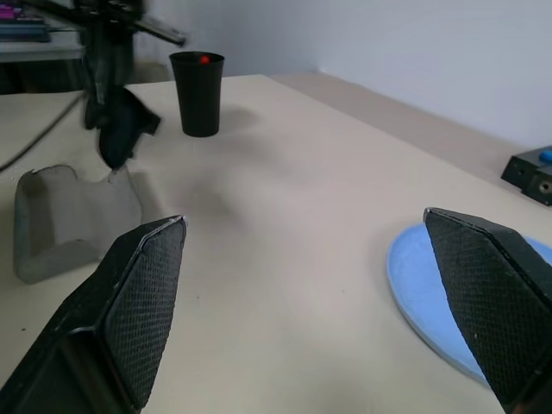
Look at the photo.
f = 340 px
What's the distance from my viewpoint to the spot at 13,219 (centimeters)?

34 cm

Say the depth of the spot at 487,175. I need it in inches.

20 in

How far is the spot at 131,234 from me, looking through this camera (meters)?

0.08 m

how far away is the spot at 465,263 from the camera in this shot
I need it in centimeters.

8 cm

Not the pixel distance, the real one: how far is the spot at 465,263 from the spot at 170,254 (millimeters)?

72 mm

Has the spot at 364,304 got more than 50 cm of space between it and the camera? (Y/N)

N

